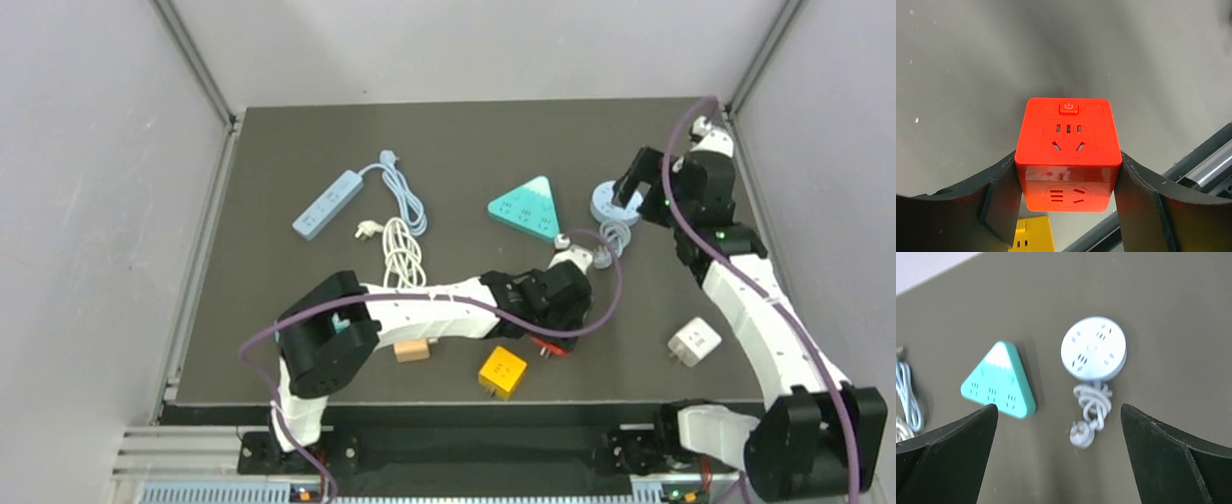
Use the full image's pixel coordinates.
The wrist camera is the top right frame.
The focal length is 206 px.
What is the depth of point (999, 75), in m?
0.168
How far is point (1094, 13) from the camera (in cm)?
17.1
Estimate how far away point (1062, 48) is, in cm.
17.3
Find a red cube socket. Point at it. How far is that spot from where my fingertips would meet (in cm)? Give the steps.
Where the fingertips would meet: pixel (1067, 152), depth ~ 14.9 cm
Red cube socket: pixel (1067, 137), depth ~ 11.9 cm
Forward = object depth - fingertip depth = 11.9 - 14.9 = -3.0 cm
Right of the fingertips ~ -0.1 cm
Down from the fingertips ~ -1.3 cm
Total distance = sqrt(forward**2 + right**2 + down**2) = sqrt((-3.0)**2 + (-0.1)**2 + (-1.3)**2) = 3.3 cm
